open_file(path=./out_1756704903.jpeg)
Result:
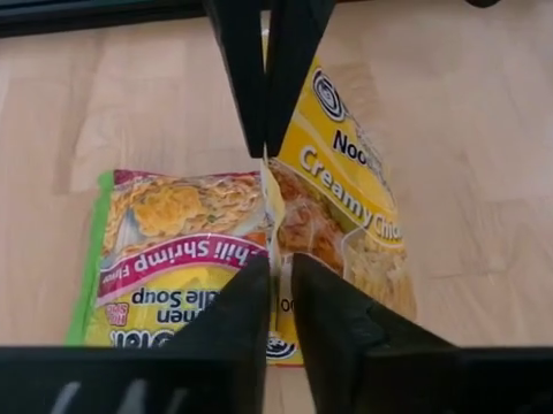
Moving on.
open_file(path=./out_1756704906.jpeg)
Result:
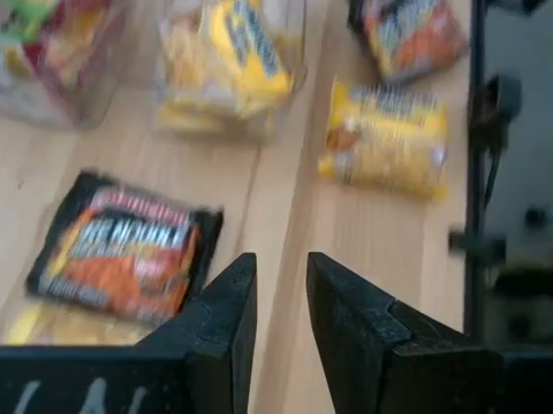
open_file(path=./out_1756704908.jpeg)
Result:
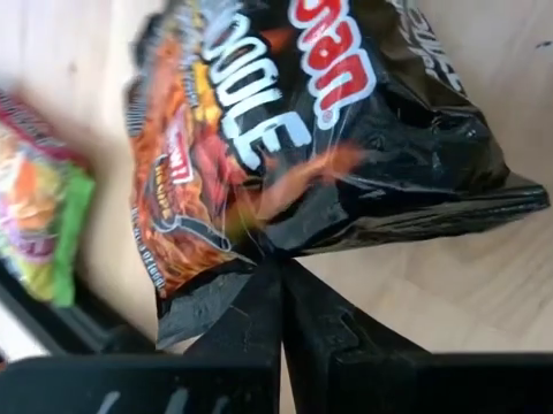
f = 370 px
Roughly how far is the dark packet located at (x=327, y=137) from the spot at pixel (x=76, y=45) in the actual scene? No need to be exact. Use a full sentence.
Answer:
The vector from the dark packet located at (x=327, y=137) to the spot at pixel (x=76, y=45) has a length of 0.20 m.
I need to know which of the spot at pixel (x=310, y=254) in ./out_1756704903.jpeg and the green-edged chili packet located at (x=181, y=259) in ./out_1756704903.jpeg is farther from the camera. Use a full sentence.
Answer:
Given the spot at pixel (x=310, y=254) in ./out_1756704903.jpeg and the green-edged chili packet located at (x=181, y=259) in ./out_1756704903.jpeg, the farther one from the lens is the green-edged chili packet located at (x=181, y=259) in ./out_1756704903.jpeg.
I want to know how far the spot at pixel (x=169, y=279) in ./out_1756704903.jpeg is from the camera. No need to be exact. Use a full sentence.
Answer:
Seen from the camera, the spot at pixel (x=169, y=279) in ./out_1756704903.jpeg lies at a depth of 0.18 m.
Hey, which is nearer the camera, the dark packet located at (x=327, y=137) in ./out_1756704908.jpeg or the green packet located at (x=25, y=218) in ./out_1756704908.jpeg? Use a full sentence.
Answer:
Of the dark packet located at (x=327, y=137) in ./out_1756704908.jpeg and the green packet located at (x=25, y=218) in ./out_1756704908.jpeg, the shallower in depth is the dark packet.
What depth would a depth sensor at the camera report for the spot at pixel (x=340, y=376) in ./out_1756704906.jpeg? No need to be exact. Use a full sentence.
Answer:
The distance between the lens and the spot at pixel (x=340, y=376) in ./out_1756704906.jpeg is 0.08 m.
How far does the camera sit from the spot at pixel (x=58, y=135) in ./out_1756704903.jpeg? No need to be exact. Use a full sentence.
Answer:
The distance from the camera to the spot at pixel (x=58, y=135) in ./out_1756704903.jpeg is 0.26 m.
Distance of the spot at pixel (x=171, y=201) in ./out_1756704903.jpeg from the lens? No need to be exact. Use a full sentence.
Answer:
The spot at pixel (x=171, y=201) in ./out_1756704903.jpeg sits 0.20 m from the camera.
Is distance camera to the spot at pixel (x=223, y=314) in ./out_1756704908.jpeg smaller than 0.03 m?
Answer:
no
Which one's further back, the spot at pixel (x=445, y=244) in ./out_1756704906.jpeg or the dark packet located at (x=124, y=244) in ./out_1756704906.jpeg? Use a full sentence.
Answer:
From the camera's viewpoint, the farther of the spot at pixel (x=445, y=244) in ./out_1756704906.jpeg and the dark packet located at (x=124, y=244) in ./out_1756704906.jpeg is the spot at pixel (x=445, y=244) in ./out_1756704906.jpeg.
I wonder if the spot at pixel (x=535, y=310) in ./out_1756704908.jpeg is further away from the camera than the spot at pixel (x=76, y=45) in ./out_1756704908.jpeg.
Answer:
no
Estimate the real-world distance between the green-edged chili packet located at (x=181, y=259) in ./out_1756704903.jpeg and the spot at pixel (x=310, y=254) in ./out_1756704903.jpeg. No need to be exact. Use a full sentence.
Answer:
In the real scene, the green-edged chili packet located at (x=181, y=259) in ./out_1756704903.jpeg and the spot at pixel (x=310, y=254) in ./out_1756704903.jpeg are separated by 0.08 m, point to point.
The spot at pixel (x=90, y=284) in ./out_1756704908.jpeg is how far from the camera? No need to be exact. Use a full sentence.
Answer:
The distance between the lens and the spot at pixel (x=90, y=284) in ./out_1756704908.jpeg is 0.26 m.
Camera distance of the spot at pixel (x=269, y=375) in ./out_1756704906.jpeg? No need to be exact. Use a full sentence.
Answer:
The camera depth at the spot at pixel (x=269, y=375) in ./out_1756704906.jpeg is 0.33 m.
